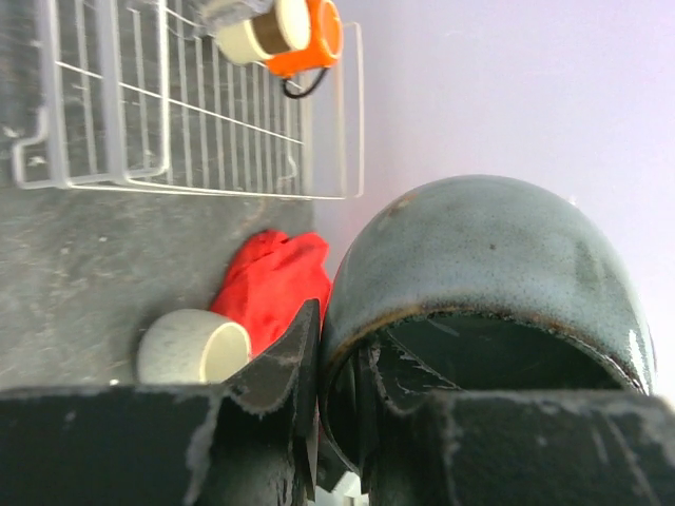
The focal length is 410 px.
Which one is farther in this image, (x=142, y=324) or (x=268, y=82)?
(x=268, y=82)

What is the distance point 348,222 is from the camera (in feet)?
2.725

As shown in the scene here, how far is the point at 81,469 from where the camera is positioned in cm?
3.1

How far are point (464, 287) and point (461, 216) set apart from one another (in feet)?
0.068

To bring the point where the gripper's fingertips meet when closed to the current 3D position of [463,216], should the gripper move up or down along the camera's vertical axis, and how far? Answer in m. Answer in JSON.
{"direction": "up", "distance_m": 0.028}

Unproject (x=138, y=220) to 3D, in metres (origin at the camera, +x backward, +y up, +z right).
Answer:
(-0.404, 0.031, -0.203)

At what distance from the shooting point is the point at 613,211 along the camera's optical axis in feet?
2.173

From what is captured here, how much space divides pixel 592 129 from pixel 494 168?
0.158m

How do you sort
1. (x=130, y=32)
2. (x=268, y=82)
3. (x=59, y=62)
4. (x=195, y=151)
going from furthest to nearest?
(x=268, y=82)
(x=195, y=151)
(x=130, y=32)
(x=59, y=62)

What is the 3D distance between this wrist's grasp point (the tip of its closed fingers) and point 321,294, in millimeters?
561

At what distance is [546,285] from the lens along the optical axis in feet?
0.283

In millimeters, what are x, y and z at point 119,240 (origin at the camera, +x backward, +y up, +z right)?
(-384, 11, -211)

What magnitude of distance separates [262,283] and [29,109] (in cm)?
31.5

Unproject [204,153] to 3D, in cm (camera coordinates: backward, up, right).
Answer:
(-49.3, 11.9, -16.8)

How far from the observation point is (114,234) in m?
0.378

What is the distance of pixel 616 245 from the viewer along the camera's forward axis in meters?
0.671

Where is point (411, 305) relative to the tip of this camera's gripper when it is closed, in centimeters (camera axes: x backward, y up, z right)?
(6.0, 0.8, 1.7)

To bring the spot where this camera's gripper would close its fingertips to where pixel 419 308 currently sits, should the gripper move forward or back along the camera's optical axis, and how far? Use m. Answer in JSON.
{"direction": "back", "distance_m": 0.060}

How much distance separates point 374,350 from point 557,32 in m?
0.740

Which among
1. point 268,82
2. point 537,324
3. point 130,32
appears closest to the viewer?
point 537,324

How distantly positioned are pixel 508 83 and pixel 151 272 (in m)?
0.620

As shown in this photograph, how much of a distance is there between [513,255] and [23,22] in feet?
1.278

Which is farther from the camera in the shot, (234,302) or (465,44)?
(465,44)

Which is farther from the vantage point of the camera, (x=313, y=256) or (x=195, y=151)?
(x=313, y=256)

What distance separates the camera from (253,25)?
425 mm

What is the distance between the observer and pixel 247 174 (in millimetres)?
580

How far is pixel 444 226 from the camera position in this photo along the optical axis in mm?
99
